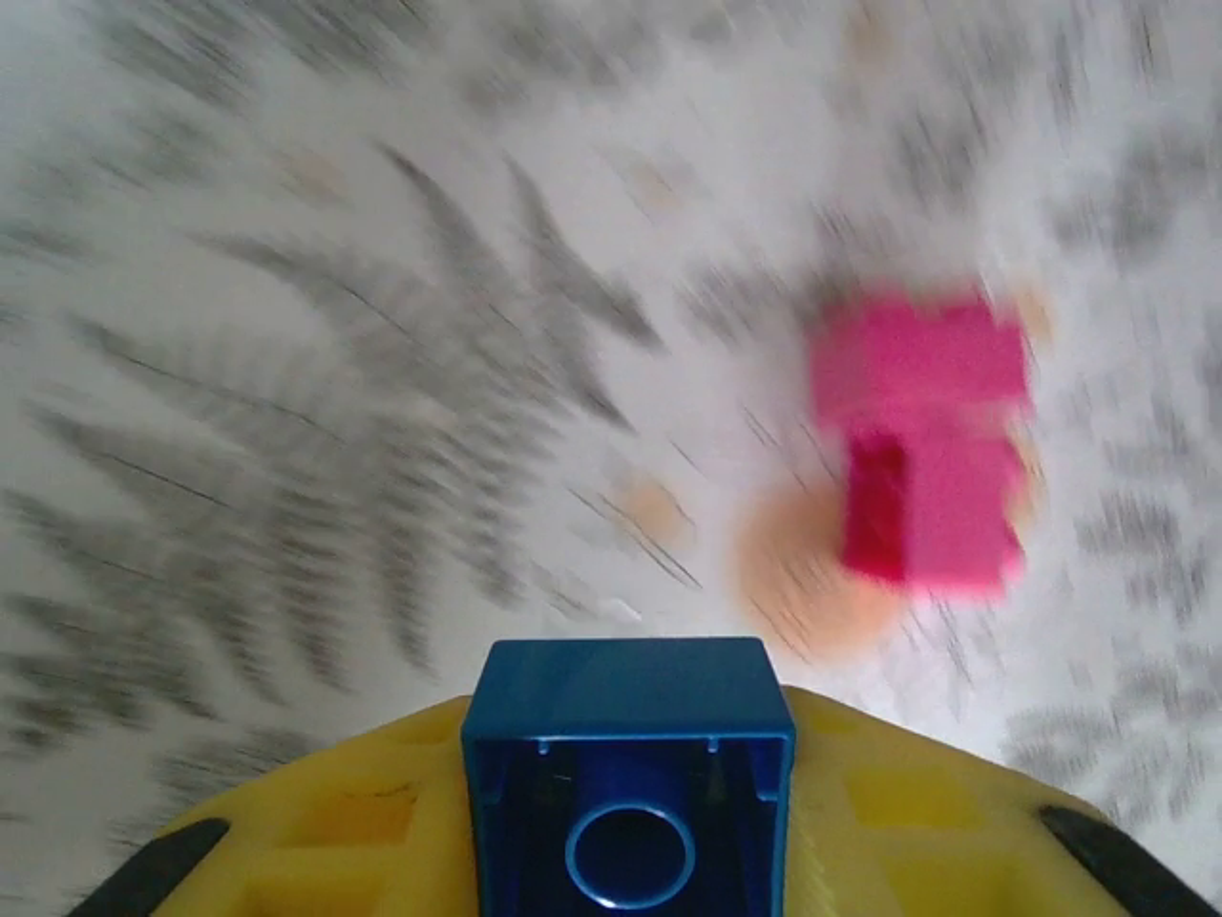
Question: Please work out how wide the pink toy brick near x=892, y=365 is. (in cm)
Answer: 2.2cm

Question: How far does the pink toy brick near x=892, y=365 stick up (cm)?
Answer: 3.2cm

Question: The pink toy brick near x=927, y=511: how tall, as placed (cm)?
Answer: 3.1cm

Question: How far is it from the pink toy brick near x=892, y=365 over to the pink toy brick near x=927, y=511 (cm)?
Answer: 2.7cm

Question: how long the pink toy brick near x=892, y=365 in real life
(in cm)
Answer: 4.1cm

